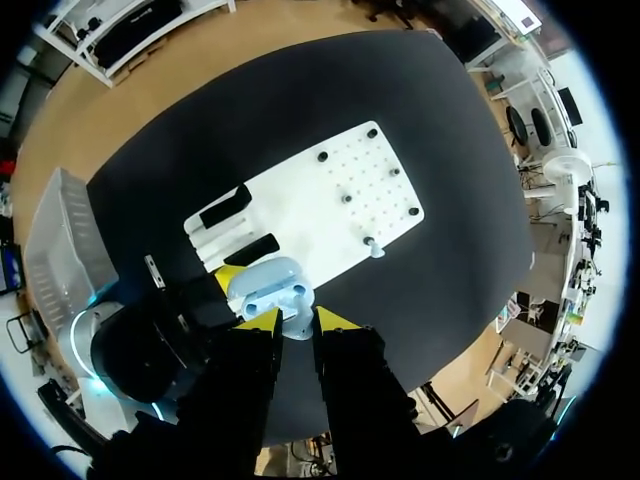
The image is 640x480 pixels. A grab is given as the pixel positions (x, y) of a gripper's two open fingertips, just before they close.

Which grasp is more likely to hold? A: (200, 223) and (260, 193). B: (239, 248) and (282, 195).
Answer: A

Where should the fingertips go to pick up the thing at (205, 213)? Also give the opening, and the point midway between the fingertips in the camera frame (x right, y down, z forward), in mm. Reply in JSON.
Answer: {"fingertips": [[220, 193], [238, 224]], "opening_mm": 43, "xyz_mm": [-92, -30, 241]}

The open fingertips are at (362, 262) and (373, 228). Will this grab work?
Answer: Yes

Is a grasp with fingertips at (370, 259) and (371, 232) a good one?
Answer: Yes

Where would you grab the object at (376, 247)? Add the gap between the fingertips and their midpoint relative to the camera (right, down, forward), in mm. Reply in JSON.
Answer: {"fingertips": [[357, 245], [384, 245]], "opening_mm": 38, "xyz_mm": [82, 15, 261]}

